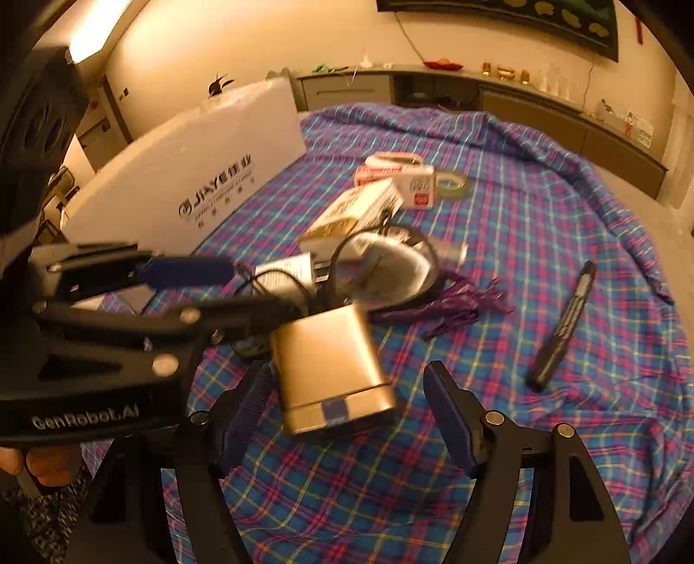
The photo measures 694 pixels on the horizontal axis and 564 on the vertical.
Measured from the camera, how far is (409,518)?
9.3cm

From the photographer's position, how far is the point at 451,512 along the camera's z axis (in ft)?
0.286

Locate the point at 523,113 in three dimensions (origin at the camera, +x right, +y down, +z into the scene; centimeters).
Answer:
(84.4, -85.9, 84.1)

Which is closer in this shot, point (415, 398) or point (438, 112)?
point (415, 398)

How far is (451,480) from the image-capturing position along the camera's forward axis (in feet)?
0.319

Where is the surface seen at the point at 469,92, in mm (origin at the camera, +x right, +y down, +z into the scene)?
(721, -1188, 1112)

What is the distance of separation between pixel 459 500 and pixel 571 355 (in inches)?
4.60

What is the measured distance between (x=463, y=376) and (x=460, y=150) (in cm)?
29.6

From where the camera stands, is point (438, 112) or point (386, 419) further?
point (438, 112)

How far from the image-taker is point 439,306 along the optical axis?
0.156 meters

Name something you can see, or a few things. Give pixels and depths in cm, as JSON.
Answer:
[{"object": "white foam container", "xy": [190, 173], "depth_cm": 20.3}, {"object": "black marker", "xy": [564, 323], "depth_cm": 13.2}, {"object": "tape roll", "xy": [453, 185], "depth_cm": 23.6}, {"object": "purple ribbon", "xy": [456, 303], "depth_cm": 15.4}, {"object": "gold power bank", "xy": [329, 369], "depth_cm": 10.2}]

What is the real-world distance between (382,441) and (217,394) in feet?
0.347

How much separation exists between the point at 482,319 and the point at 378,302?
6.9 centimetres

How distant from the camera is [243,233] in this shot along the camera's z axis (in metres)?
0.247

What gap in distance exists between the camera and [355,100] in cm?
126.7

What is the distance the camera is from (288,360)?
0.348ft

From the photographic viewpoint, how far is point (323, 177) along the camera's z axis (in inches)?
11.26

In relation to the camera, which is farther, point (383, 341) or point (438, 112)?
point (438, 112)
